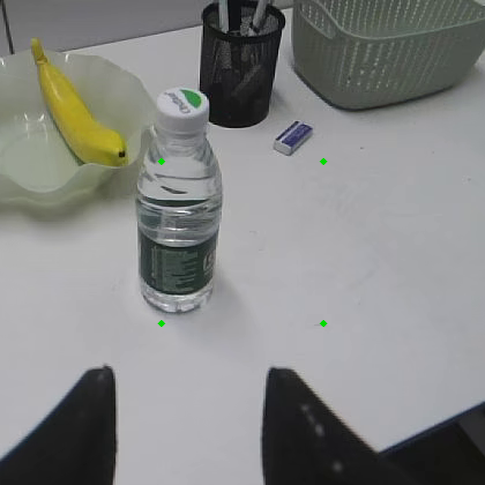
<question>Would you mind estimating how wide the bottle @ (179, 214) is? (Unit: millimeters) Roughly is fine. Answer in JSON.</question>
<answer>{"answer_mm": 56}</answer>
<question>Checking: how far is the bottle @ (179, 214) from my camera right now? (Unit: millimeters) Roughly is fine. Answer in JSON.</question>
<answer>{"answer_mm": 356}</answer>
